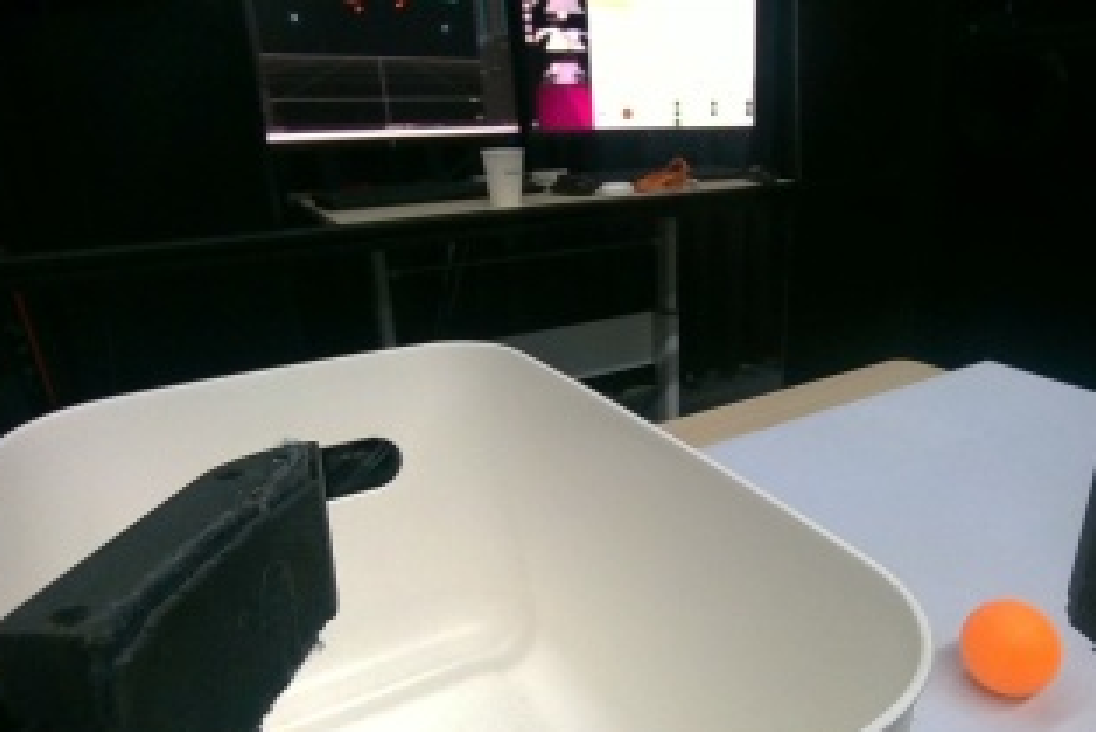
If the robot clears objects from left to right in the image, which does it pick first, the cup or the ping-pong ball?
The cup

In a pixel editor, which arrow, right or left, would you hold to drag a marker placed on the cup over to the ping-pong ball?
Right

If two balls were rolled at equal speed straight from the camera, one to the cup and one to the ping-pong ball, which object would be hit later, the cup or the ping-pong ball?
The cup

